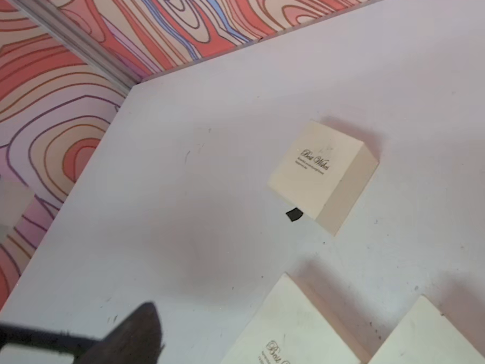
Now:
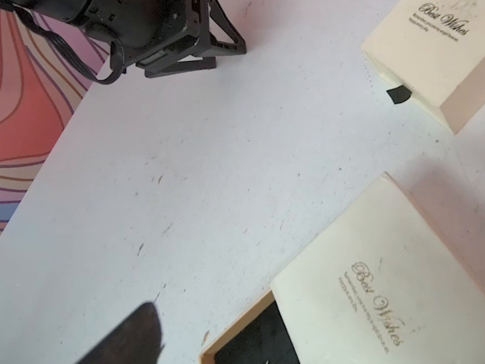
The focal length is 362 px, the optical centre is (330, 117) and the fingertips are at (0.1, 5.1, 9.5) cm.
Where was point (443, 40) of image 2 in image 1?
[316, 174]
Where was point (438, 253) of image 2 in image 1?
[318, 321]
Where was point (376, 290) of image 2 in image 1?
[282, 357]
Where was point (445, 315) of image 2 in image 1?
[323, 361]
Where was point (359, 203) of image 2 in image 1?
[269, 298]
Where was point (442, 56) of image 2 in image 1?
[315, 185]
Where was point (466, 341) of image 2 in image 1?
out of view
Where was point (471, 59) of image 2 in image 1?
[331, 185]
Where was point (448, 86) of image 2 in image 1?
[319, 205]
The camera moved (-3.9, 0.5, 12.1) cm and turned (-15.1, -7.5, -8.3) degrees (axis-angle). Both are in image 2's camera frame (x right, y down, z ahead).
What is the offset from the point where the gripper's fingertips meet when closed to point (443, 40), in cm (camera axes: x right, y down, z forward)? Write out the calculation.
Same point in image 1: (316, 174)
Lens distortion: small
Without the rotation = (316, 174) rotated by (15.1, 7.5, 8.3) degrees = (362, 79)
Shift in x = 362 - 443 = -81 px
Pixels from centre = 362 - 330 = 32 px
Depth = (focal length · move right - pixels from centre · move ahead) / shift = (362 · (-3.9) - 32 · 12.1) / (-81) = (-1411.8 - 387.2) / (-81) = -1799 / (-81) = 22.2 cm
Right of the camera ≈ 7.0 cm
Down from the camera ≈ -4.4 cm
Offset = (right, down, depth) - fingertips = (7.0, -4.4, 22.2) - (0.1, 5.1, 9.5) = (6.9, -9.5, 12.7) cm
Between the fingers? no
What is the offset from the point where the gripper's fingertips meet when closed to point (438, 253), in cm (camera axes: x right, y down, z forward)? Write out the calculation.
Same point in image 1: (318, 321)
Lens distortion: small
Without the rotation = (318, 321) rotated by (15.1, 7.5, 8.3) degrees = (344, 209)
Shift in x = 344 - 438 = -94 px
Pixels from centre = 344 - 330 = 14 px
Depth = (focal length · move right - pixels from centre · move ahead) / shift = (362 · (-3.9) - 14 · 12.1) / (-94) = (-1411.8 - 169.4) / (-94) = -1581.2 / (-94) = 16.8 cm
Right of the camera ≈ 5.0 cm
Down from the camera ≈ 5.9 cm
Offset = (right, down, depth) - fingertips = (5.0, 5.9, 16.8) - (0.1, 5.1, 9.5) = (4.9, 0.8, 7.3) cm
Between the fingers? no
